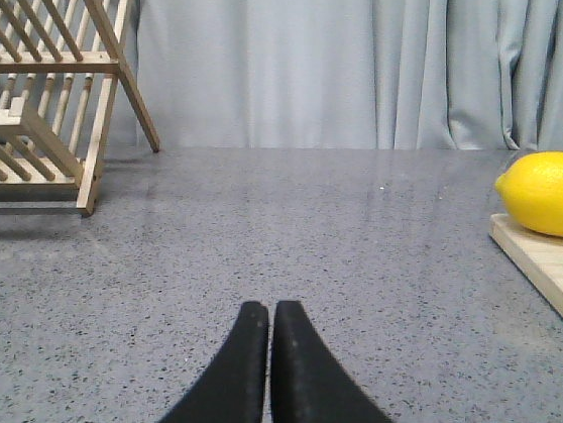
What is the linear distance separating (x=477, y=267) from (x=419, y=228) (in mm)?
83

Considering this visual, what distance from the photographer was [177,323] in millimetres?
307

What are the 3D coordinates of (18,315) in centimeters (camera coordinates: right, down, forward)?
(-16.6, 6.6, 31.6)

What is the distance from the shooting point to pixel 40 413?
23.7 cm

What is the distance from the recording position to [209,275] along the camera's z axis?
366 mm

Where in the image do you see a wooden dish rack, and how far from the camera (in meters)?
(30,84), 0.561 meters

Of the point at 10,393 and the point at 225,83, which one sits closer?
the point at 10,393

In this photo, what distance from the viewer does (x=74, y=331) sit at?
0.980 ft

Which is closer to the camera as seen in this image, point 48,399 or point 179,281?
point 48,399

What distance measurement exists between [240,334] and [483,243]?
0.370 meters

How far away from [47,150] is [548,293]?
39.6cm

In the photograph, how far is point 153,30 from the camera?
71.0 cm

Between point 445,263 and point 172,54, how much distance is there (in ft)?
1.702

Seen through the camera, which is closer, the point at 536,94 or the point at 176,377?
the point at 176,377

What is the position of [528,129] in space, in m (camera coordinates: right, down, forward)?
(0.361, -0.120, 0.737)

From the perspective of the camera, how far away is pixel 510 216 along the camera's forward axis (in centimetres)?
42.5

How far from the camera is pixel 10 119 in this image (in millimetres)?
364

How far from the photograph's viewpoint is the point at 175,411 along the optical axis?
72 millimetres
